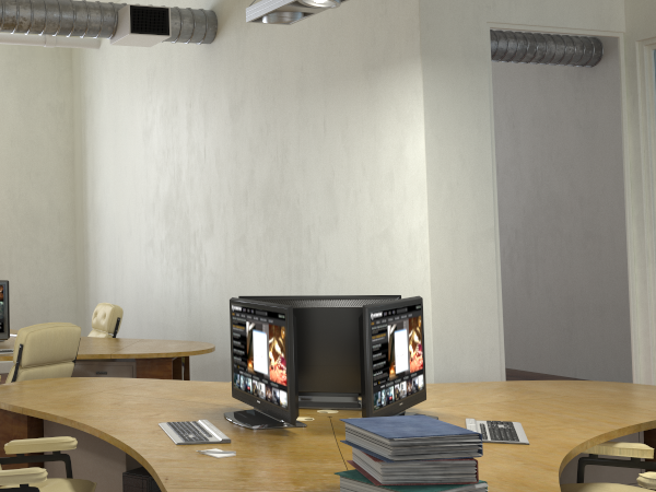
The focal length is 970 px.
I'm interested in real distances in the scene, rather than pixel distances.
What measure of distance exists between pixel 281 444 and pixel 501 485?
941 mm

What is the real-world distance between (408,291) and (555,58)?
5.36 metres

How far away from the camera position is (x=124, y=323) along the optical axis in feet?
36.1

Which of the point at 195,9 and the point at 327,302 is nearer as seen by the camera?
the point at 327,302

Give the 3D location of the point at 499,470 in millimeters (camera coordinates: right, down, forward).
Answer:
(578, 791, 3731)

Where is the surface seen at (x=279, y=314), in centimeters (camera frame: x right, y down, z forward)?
(-21, 30, 434)

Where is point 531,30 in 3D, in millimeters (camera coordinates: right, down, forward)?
(1357, -1489, 7152)

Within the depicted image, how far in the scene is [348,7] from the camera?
7258mm

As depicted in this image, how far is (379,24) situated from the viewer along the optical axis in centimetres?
696

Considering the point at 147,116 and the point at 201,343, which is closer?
the point at 201,343

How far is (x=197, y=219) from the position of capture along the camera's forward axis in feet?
30.7

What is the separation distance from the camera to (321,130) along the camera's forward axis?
7578 mm

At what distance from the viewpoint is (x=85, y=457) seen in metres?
5.05

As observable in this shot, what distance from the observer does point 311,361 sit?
5.05 m

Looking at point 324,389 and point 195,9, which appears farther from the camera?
point 195,9

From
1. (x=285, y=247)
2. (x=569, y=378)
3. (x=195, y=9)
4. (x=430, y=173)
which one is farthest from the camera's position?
(x=569, y=378)

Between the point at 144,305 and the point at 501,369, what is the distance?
4675 millimetres

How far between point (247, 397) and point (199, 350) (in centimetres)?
300

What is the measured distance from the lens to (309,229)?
7752 millimetres

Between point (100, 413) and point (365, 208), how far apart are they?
3014 millimetres

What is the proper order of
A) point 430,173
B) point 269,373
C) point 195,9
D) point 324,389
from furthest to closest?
point 195,9, point 430,173, point 324,389, point 269,373

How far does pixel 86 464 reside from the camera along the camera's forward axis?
505 centimetres

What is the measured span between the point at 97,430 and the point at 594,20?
192 inches
